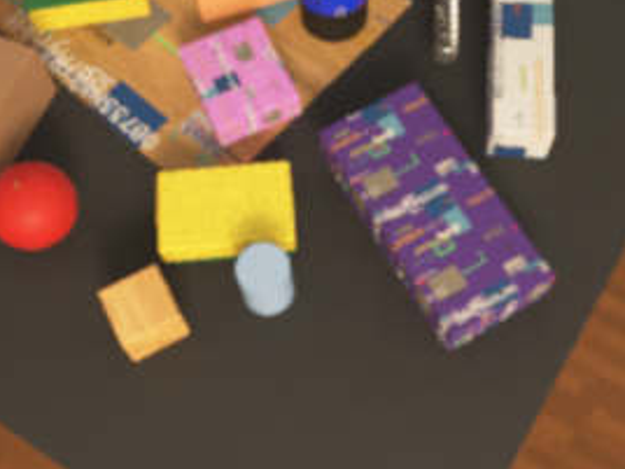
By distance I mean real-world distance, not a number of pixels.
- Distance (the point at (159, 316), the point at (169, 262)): 2.7 in
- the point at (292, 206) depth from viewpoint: 29.9 in
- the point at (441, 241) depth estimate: 28.0 in
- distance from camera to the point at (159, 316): 27.3 in
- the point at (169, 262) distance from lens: 29.6 in
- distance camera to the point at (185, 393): 28.3 in
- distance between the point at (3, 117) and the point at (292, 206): 9.2 in
